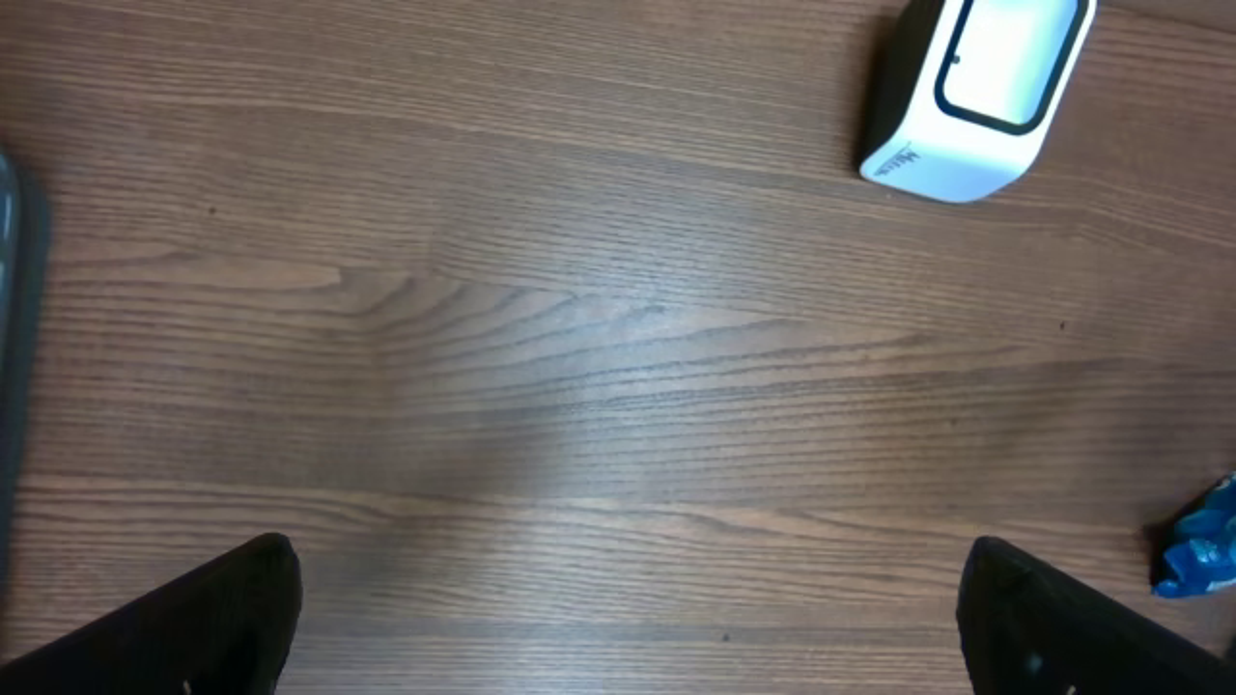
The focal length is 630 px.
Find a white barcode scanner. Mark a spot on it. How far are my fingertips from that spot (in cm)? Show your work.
Where the fingertips would meet: pixel (615, 572), depth ≈ 9.5 cm
White barcode scanner: pixel (980, 58), depth ≈ 34.4 cm
Forward = object depth - fingertip depth = 34.4 - 9.5 = 24.9 cm
Right of the fingertips ≈ 19.9 cm
Down from the fingertips ≈ -19.5 cm
Distance = sqrt(forward^2 + right^2 + down^2) = sqrt(24.9^2 + 19.9^2 + (-19.5)^2) = 37.4 cm
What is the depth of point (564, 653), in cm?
36.4
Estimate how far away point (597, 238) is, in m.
0.377
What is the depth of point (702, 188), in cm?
39.0
